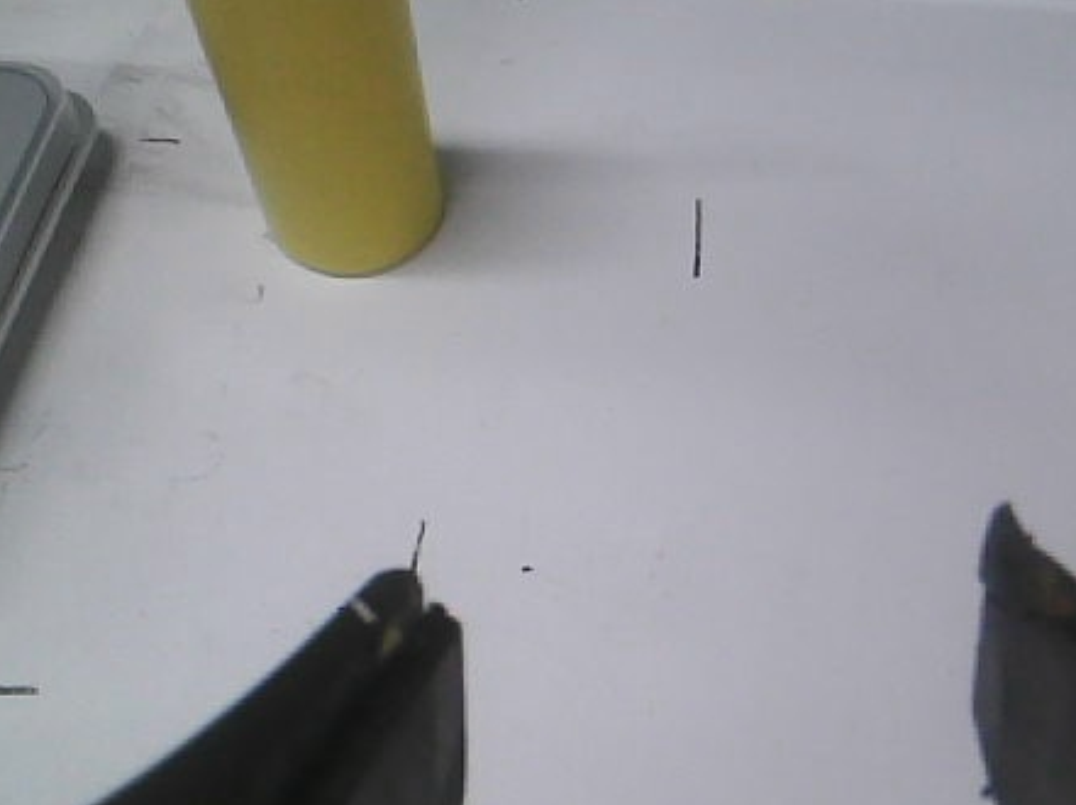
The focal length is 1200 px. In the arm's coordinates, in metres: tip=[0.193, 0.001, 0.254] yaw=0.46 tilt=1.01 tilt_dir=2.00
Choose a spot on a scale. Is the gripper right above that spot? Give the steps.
Scale: at (8, 142)
Spot straight below the gripper: below the picture
Gap right in the picture: about -0.227 m
Gap up in the picture: about 0.254 m
Picture right, in the arm's axes = (cos(yaw), sin(yaw)) = (cos(0.46), sin(0.46)) = (0.896, 0.444)
Picture up, in the arm's axes = (-sin(yaw), cos(yaw)) = (-0.444, 0.896)
Move = gap right * picture right + gap up * picture up = -0.227 * (0.896, 0.444) + 0.254 * (-0.444, 0.896) = (-0.316, 0.127) m
Target = tip + move = (0.193, 0.001) + (-0.316, 0.127) = (-0.123, 0.128) m
Distance to move = sqrt((-0.316)^2 + 0.127^2) = 0.341 m
Lined up (within 0.02 m)? 0.341 >= 0.02, so no
